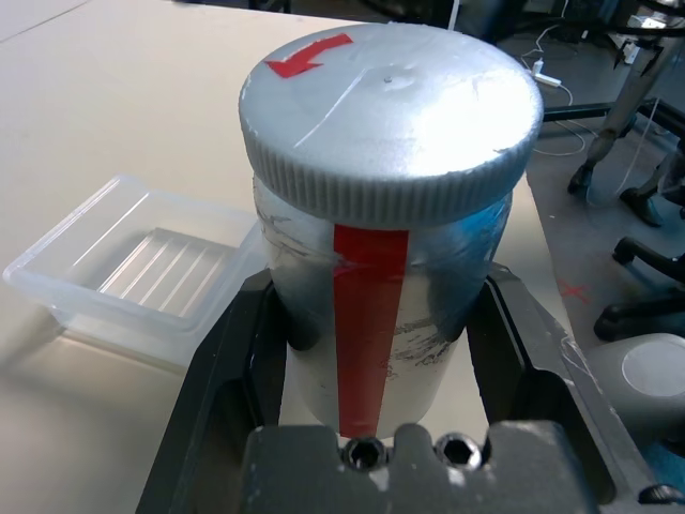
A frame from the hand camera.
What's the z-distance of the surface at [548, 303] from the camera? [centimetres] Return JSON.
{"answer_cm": 25.8}

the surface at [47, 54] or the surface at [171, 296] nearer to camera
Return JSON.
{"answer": "surface at [171, 296]"}

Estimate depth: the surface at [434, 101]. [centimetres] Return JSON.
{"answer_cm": 7.2}

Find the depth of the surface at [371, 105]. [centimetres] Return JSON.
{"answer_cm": 7.1}

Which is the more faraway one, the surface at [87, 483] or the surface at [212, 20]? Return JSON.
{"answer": "surface at [212, 20]"}

